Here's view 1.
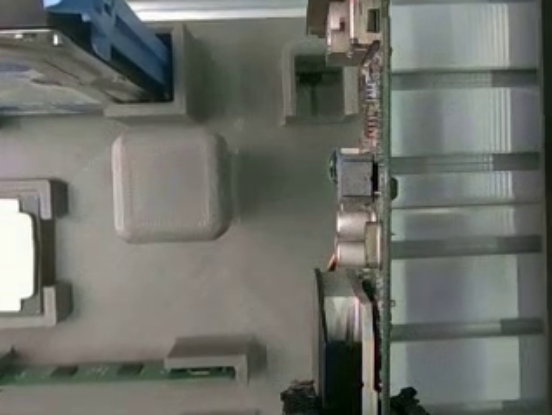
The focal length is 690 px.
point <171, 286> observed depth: 32 cm
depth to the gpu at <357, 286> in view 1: 14 cm
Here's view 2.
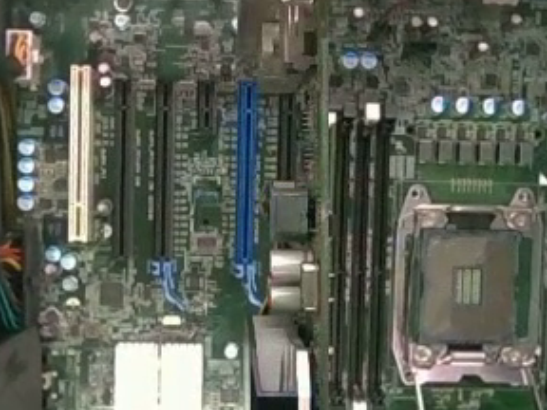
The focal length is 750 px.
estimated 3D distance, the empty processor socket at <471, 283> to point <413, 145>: 8 cm
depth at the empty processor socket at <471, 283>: 39 cm
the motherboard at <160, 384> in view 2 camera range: 38 cm
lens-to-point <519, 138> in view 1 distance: 32 cm
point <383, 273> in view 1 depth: 14 cm
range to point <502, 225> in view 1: 32 cm
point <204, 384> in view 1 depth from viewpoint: 32 cm
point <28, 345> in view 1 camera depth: 32 cm
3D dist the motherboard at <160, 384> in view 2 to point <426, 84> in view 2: 21 cm
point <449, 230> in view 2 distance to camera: 39 cm
